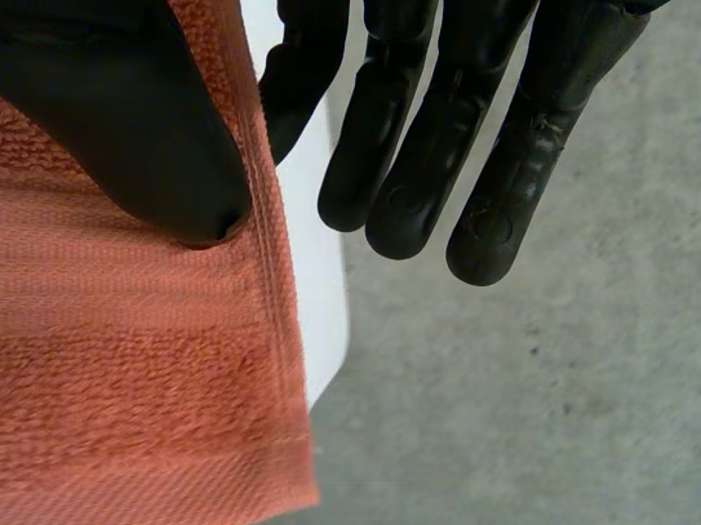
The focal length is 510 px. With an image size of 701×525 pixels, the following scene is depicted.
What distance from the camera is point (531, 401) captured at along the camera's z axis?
57.5 cm

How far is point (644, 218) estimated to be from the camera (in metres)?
0.494

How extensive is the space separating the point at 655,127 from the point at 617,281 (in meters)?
0.149

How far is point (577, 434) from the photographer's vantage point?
0.568 meters

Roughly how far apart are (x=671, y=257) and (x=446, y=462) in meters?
0.341

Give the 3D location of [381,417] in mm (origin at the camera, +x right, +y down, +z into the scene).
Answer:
(39, 195, 639)

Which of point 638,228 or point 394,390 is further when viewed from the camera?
point 394,390

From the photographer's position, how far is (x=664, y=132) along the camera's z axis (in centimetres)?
47.1

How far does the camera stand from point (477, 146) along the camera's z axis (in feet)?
1.716

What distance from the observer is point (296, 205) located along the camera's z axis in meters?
0.467

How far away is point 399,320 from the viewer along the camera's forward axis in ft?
1.960

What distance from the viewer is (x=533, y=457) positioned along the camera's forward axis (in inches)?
23.27

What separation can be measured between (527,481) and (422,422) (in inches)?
5.39

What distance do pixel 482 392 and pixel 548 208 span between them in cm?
22.1

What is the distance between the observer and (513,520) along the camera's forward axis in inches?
24.44

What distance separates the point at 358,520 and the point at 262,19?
2.059 feet

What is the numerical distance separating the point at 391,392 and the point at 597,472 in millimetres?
242

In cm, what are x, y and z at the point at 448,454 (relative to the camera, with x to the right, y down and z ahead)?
(12.0, 23.6, 62.4)

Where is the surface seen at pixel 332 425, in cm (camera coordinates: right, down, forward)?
(-2.4, 21.4, 66.5)
